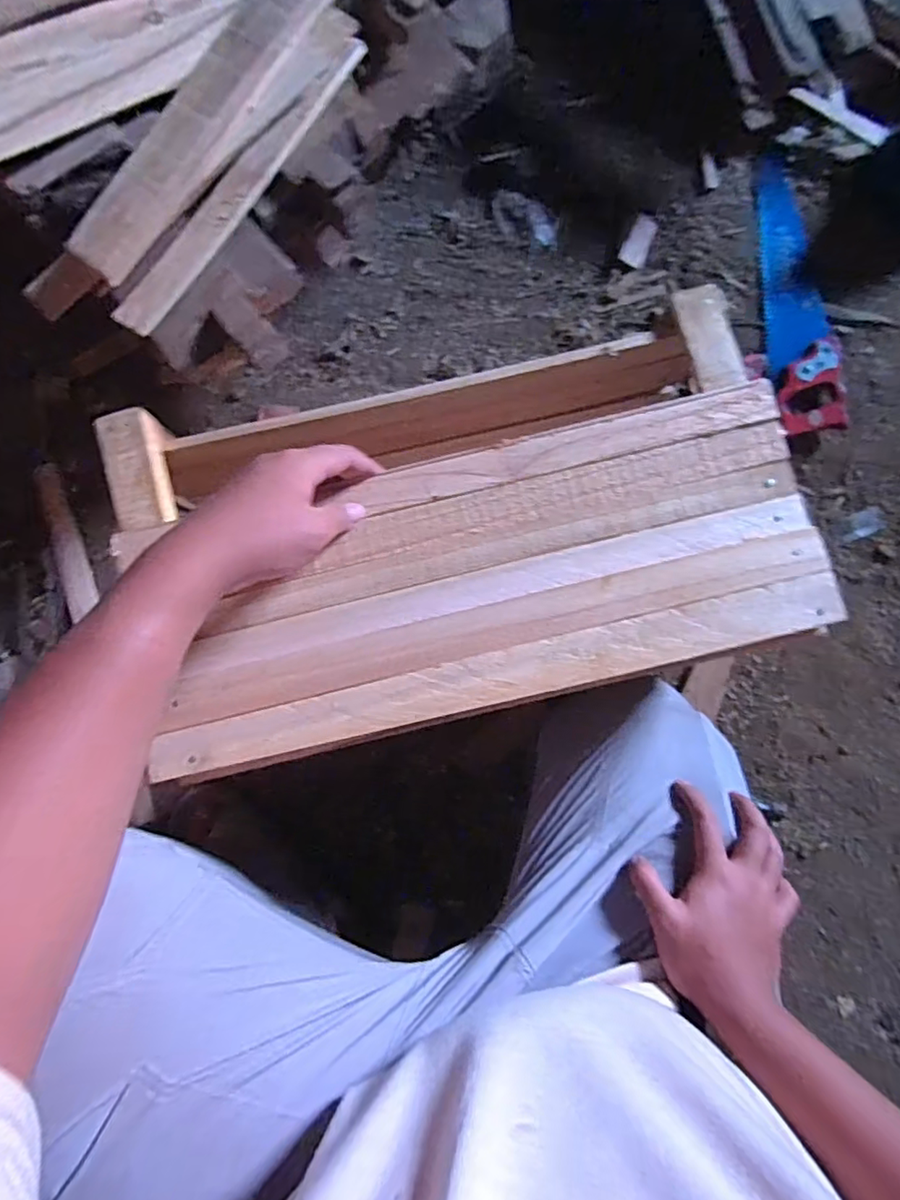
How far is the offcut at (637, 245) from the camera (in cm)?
83.6
